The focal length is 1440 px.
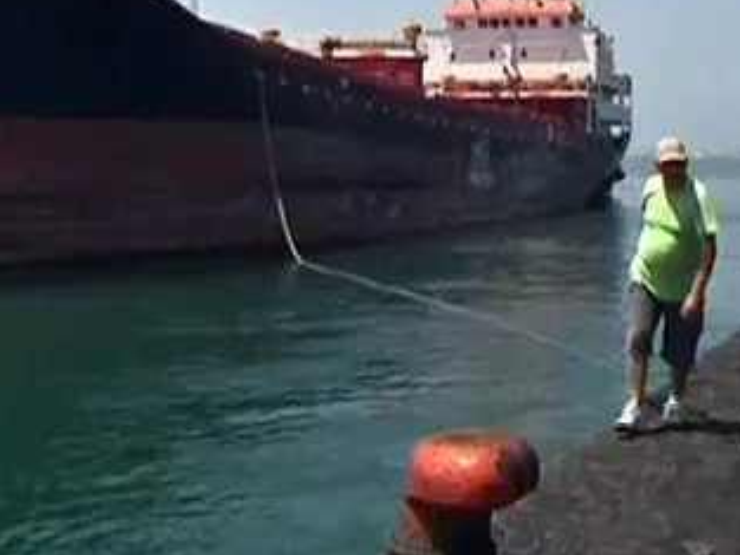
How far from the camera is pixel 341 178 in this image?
27523 millimetres

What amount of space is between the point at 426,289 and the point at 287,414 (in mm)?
9949

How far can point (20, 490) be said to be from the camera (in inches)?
367

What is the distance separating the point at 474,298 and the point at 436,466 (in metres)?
16.2

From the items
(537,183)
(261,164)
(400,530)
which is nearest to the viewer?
(400,530)

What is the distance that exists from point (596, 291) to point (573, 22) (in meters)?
22.1

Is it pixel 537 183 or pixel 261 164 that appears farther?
pixel 537 183

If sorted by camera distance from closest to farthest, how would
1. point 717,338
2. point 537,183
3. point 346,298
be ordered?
1. point 717,338
2. point 346,298
3. point 537,183

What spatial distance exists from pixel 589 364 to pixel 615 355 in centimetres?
66

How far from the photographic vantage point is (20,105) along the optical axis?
70.6ft

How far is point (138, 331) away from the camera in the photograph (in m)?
16.5

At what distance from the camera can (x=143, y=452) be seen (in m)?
10.4

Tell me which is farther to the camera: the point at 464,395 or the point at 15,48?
the point at 15,48

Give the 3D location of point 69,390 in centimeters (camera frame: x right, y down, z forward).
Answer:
(-263, 100, 1294)

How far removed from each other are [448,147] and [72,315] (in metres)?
16.2

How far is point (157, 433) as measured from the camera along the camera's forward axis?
436 inches

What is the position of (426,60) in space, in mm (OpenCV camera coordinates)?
(1605, -6110, 40516)

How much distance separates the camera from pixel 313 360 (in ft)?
47.7

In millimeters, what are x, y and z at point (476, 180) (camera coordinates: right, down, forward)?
(2589, -2357, 34913)

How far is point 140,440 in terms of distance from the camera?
10.8 meters

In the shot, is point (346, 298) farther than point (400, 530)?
Yes

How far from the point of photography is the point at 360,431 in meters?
10.9

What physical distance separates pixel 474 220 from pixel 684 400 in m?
28.2
